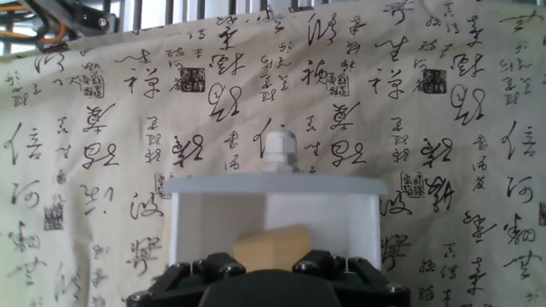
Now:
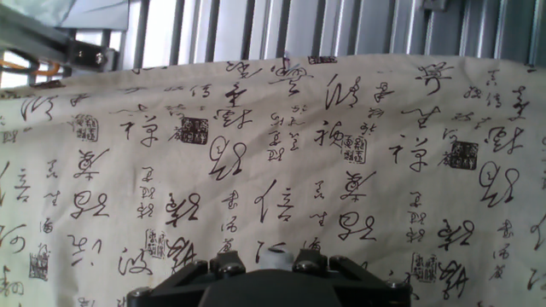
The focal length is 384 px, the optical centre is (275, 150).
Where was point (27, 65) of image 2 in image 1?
[34, 34]
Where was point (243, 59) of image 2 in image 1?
[231, 14]
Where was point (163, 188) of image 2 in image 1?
[168, 133]
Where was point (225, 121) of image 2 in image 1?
[220, 69]
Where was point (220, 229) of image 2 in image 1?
[224, 168]
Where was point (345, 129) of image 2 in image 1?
[328, 67]
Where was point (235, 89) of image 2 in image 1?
[227, 31]
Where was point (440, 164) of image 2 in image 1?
[415, 90]
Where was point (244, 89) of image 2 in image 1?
[235, 30]
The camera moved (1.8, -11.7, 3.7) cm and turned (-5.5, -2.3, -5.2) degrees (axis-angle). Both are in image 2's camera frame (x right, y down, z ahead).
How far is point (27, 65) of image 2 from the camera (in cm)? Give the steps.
Match in image 1: (34, 34)
Lens distortion: small
Corrected for the turn = (34, 34) rotated by (5.5, 2.3, 5.2) degrees = (60, -25)
Shift in y = -25 - 65 = -90 px
Pixels from centre = -25 - 150 = -175 px
Depth = (focal length * move down - pixels from centre * move ahead) / shift = (384 * (-11.7) - (-175) * 3.7) / (-90) = (-4492.8 - (-647.5)) / (-90) = -3845.3 / (-90) = 42.7 cm
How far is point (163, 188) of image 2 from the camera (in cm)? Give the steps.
Match in image 1: (168, 133)
Lens distortion: small
Corrected for the turn = (168, 133) rotated by (5.5, 2.3, 5.2) degrees = (187, 87)
Shift in y = 87 - 188 = -101 px
Pixels from centre = 87 - 150 = -63 px
Depth = (focal length * move down - pixels from centre * move ahead) / shift = (384 * (-11.7) - (-63) * 3.7) / (-101) = (-4492.8 - (-233.1)) / (-101) = -4259.7 / (-101) = 42.2 cm
